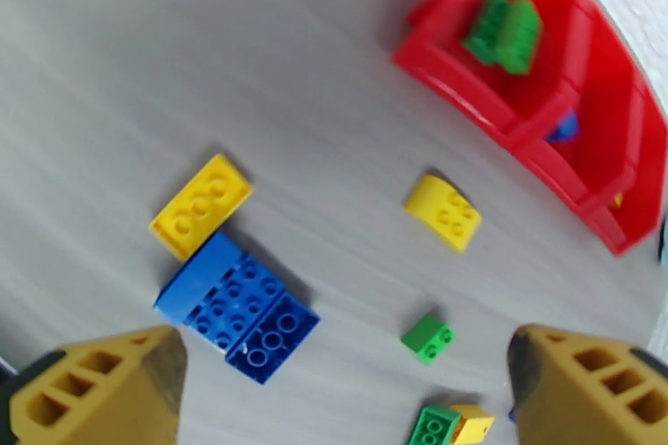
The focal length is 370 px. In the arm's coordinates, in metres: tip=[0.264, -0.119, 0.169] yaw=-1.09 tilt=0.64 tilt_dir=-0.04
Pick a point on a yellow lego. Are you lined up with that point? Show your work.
Yellow lego: at (217, 191)
Spot straight below the gripper: (261, 268)
Offset right in the picture ≈ -0.027 m
Offset up in the picture ≈ 0.047 m
Picture right, in the arm's axes = (cos(yaw), sin(yaw)) = (cos(-1.09), sin(-1.09)) = (0.462, -0.887)
Picture up, in the arm's axes = (-sin(yaw), cos(yaw)) = (0.887, 0.462)
Move = offset right × picture right + offset up × picture up = -0.027 × (0.462, -0.887) + 0.047 × (0.887, 0.462) = (0.029, 0.046) m
New position = tip + move = (0.264, -0.119) + (0.029, 0.046) = (0.293, -0.073) m
Distance to move = √(0.029² + 0.046²) = 0.054 m
Lined up (within 0.02 m)? 0.054 ≥ 0.02, so no
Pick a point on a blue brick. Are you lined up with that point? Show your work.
Blue brick: at (272, 343)
Spot straight below the gripper: (261, 268)
Offset right in the picture ≈ 0.005 m
Offset up in the picture ≈ -0.052 m
Picture right, in the arm's axes = (cos(yaw), sin(yaw)) = (cos(-1.09), sin(-1.09)) = (0.462, -0.887)
Picture up, in the arm's axes = (-sin(yaw), cos(yaw)) = (0.887, 0.462)
Move = offset right × picture right + offset up × picture up = 0.005 × (0.462, -0.887) + (-0.052) × (0.887, 0.462) = (-0.044, -0.028) m
New position = tip + move = (0.264, -0.119) + (-0.044, -0.028) = (0.220, -0.147) m
Distance to move = √((-0.044)² + (-0.028)²) = 0.052 m
Lined up (within 0.02 m)? 0.052 ≥ 0.02, so no
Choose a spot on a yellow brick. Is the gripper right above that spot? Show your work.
Yellow brick: at (476, 421)
Spot straight below the gripper: (261, 268)
Offset right in the picture ≈ 0.181 m
Offset up in the picture ≈ -0.165 m
Picture right, in the arm's axes = (cos(yaw), sin(yaw)) = (cos(-1.09), sin(-1.09)) = (0.462, -0.887)
Picture up, in the arm's axes = (-sin(yaw), cos(yaw)) = (0.887, 0.462)
Move = offset right × picture right + offset up × picture up = 0.181 × (0.462, -0.887) + (-0.165) × (0.887, 0.462) = (-0.063, -0.237) m
New position = tip + move = (0.264, -0.119) + (-0.063, -0.237) = (0.201, -0.356) m
Distance to move = √((-0.063)² + (-0.237)²) = 0.245 m
Lined up (within 0.02 m)? 0.245 ≥ 0.02, so no
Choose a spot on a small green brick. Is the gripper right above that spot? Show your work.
Small green brick: at (427, 339)
Spot straight below the gripper: (261, 268)
Offset right in the picture ≈ 0.120 m
Offset up in the picture ≈ -0.062 m
Picture right, in the arm's axes = (cos(yaw), sin(yaw)) = (cos(-1.09), sin(-1.09)) = (0.462, -0.887)
Picture up, in the arm's axes = (-sin(yaw), cos(yaw)) = (0.887, 0.462)
Move = offset right × picture right + offset up × picture up = 0.120 × (0.462, -0.887) + (-0.062) × (0.887, 0.462) = (0.000, -0.135) m
New position = tip + move = (0.264, -0.119) + (0.000, -0.135) = (0.264, -0.254) m
Distance to move = √(0.000² + (-0.135)²) = 0.135 m
Lined up (within 0.02 m)? 0.135 ≥ 0.02, so no
